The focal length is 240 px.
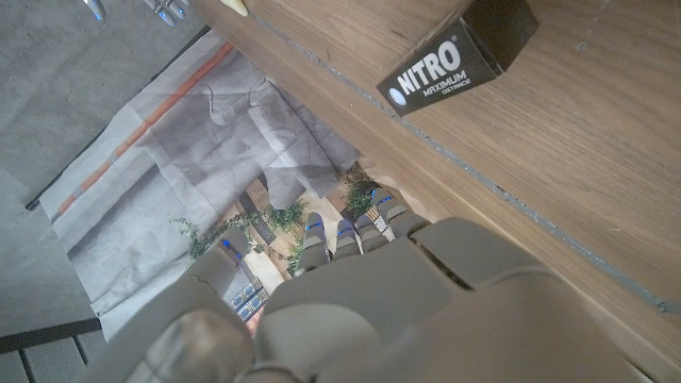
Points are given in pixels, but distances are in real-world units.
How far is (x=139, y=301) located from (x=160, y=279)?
0.267 ft

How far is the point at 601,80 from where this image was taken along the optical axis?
0.481ft

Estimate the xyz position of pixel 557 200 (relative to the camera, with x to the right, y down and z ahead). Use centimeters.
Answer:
(23.1, 0.3, 24.8)

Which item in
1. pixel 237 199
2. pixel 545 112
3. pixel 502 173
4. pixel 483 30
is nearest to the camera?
pixel 483 30

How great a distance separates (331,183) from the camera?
2.034ft

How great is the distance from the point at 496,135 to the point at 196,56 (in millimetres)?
1009

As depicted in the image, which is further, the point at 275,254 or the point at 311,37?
the point at 275,254

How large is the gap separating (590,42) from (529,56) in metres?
0.032

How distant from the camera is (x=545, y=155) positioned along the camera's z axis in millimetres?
217

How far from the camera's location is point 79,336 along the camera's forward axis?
1.239 m

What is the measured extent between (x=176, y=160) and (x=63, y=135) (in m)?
0.455

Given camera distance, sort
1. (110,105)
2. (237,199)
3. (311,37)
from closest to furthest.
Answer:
(311,37) → (237,199) → (110,105)

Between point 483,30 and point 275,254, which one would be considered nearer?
point 483,30

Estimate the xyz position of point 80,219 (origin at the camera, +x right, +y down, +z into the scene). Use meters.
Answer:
(-0.818, 0.067, 0.764)

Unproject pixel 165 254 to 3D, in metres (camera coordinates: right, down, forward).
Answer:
(-0.502, 0.157, 0.704)

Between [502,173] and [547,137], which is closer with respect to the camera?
[547,137]

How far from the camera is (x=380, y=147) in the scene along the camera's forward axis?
509 millimetres

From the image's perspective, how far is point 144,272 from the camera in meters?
0.696

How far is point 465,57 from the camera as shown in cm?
15.2

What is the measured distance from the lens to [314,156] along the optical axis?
2.238 ft

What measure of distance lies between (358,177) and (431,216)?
201mm

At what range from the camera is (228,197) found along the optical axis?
711 mm

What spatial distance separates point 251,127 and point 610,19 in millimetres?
728
